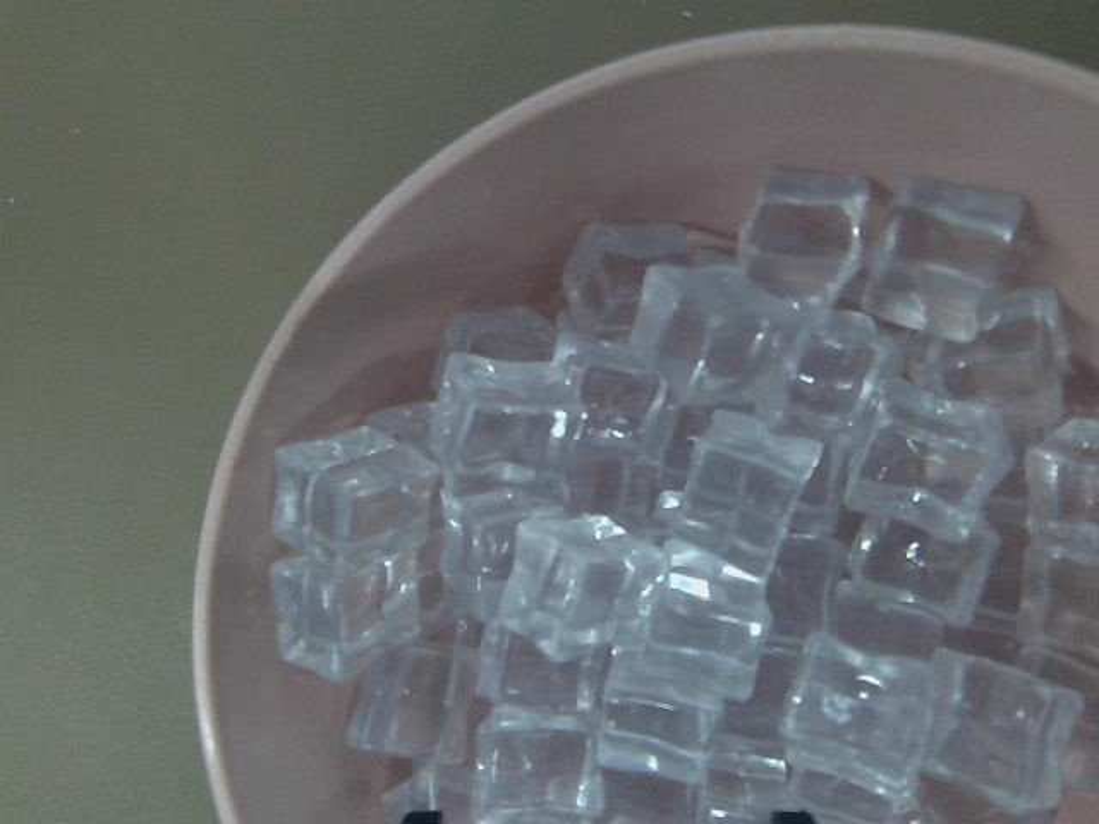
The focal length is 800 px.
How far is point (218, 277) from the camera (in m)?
0.252
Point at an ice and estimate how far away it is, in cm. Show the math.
Pixel: (940, 253)
Edges: (916, 328), (961, 186)
Size in pixels = √((961 − 916)² + (328 − 186)²) = 149 px
Physical size ≈ 2.7 cm
Depth = focal length × physical size ÷ size in pixels = 800 × 2.7 ÷ 149 = 14.5 cm
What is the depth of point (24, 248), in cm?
26.8
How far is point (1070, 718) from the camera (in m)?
0.153
